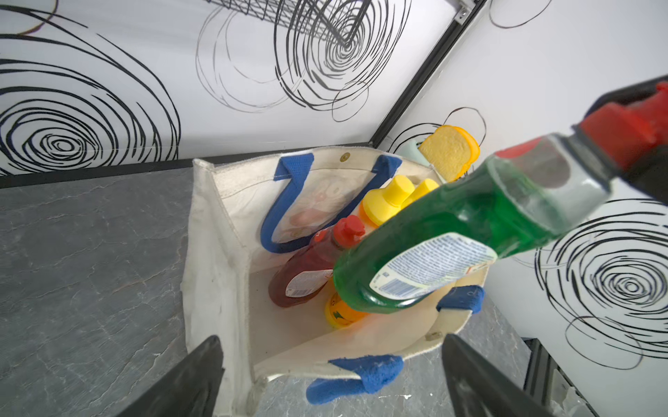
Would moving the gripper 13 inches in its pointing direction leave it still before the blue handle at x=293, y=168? No.
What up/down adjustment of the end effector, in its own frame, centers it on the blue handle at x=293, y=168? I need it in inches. up by 1.0
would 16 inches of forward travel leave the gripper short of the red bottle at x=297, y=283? No.
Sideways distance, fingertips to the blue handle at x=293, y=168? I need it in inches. left by 1.3
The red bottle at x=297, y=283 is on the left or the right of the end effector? left
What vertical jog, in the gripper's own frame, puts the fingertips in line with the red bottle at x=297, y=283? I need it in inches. down by 5.2
